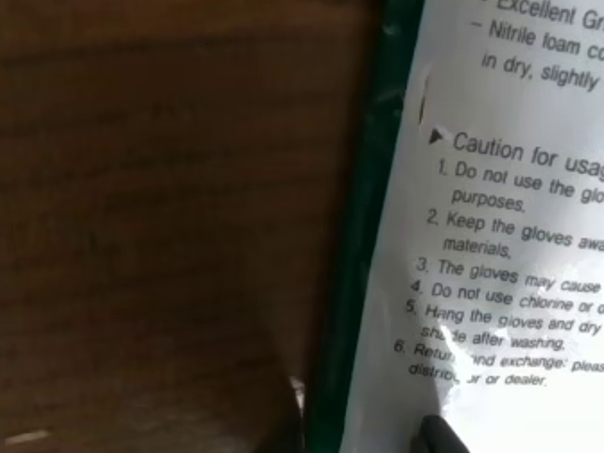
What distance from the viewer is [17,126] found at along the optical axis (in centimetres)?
7.4

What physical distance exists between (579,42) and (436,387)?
0.179ft

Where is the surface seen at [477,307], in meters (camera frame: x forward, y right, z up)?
(0.086, 0.027, -0.012)

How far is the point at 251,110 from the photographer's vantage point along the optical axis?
0.079m

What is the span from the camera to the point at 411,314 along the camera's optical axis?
0.086 meters

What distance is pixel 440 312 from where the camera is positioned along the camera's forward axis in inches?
3.39

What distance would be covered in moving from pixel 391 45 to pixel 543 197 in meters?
0.031

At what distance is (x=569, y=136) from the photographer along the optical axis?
7.9cm

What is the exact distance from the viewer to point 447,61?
78mm

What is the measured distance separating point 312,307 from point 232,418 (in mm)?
22

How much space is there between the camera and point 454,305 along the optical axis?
8.6cm

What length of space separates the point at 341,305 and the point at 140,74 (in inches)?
1.67

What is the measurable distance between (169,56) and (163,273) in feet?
0.095

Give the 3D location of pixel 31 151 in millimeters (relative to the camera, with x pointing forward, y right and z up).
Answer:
(75, -33, 9)

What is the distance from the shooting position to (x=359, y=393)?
9.1 centimetres

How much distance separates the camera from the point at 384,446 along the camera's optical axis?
0.308ft

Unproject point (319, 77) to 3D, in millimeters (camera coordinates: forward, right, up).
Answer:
(79, 3, 20)

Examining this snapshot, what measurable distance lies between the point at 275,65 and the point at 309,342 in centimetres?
4.2
